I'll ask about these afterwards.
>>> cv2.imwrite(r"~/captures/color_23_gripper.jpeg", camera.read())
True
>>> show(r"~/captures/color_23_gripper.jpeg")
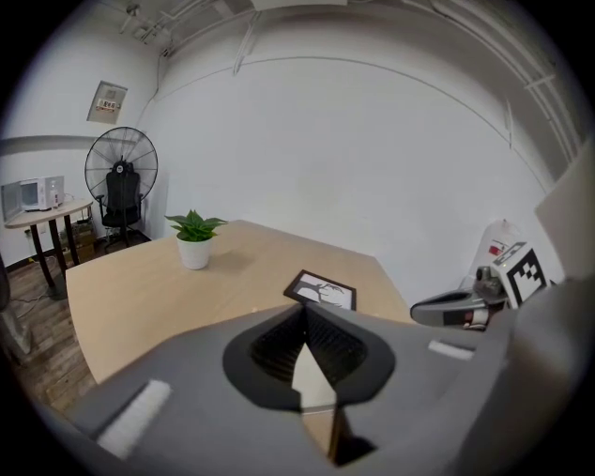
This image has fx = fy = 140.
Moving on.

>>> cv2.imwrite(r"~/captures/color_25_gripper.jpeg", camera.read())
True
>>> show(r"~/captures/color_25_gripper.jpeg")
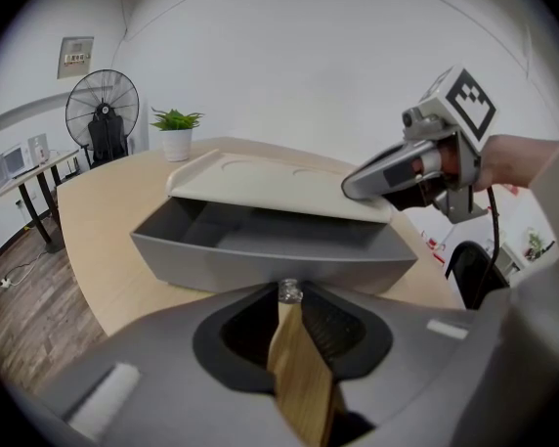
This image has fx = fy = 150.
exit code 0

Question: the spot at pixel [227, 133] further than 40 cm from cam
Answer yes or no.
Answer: Yes

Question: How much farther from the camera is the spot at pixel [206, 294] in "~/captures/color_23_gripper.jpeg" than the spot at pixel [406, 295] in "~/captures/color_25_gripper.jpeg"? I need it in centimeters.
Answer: 15.1 cm

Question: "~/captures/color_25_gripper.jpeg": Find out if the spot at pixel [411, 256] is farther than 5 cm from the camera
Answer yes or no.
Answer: Yes

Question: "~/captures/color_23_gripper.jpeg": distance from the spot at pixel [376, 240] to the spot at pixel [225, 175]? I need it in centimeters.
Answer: ~118.1 cm

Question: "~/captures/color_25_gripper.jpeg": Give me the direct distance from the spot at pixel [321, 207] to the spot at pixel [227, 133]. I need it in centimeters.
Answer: ~109.1 cm

